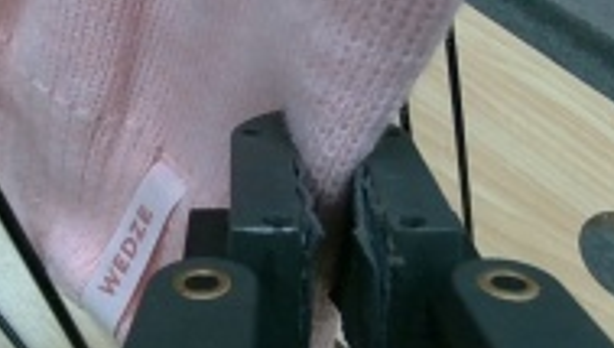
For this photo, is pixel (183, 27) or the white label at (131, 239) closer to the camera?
pixel (183, 27)
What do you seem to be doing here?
Gripping a knitted fabric item
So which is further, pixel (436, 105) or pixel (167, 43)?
pixel (436, 105)
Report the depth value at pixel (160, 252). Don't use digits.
sixteen centimetres
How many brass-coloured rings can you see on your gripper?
Two
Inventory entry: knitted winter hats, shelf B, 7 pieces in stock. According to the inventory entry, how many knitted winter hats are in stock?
7 pieces
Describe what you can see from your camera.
Two dark gripper jaws are pinching a piece of pale pink knitted fabric, which has a small label reading WEDZE. Behind it is a light wood-grain surface crossed by thin dark lines, with a grey area in the upper right corner.
